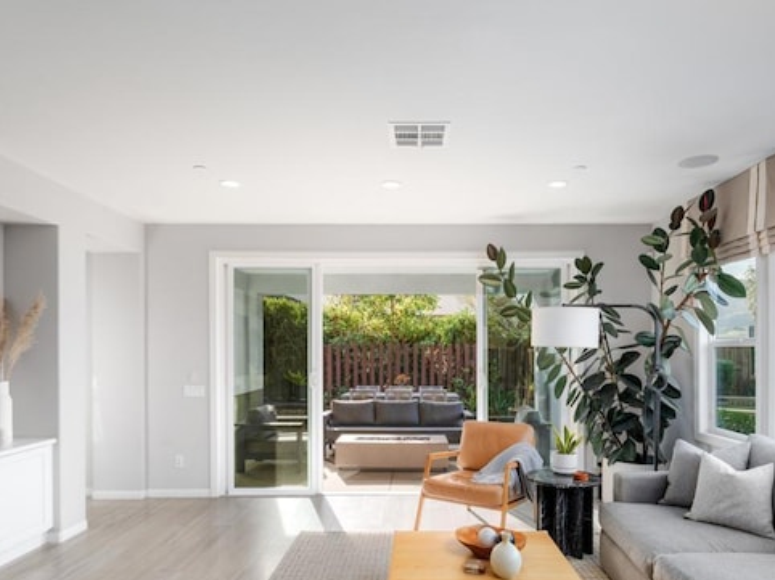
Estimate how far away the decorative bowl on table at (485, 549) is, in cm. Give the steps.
Edge pixels: (454, 535), (527, 540)
Physical size ≈ 35.9 cm
Size in pixels = √((527 - 454)² + (540 - 535)²) = 73 px
Focal length ≈ 580 px
Distance from the camera = focal length × physical size / size in pixels = 580 × 35.9 / 73 = 285.2 cm
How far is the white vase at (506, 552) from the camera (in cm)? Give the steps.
Edge pixels: (506, 531), (506, 579)
Physical size ≈ 21.5 cm
Size in pixels = 579 - 531 = 48 px
Distance from the camera = focal length × physical size / size in pixels = 580 × 21.5 / 48 = 259.8 cm
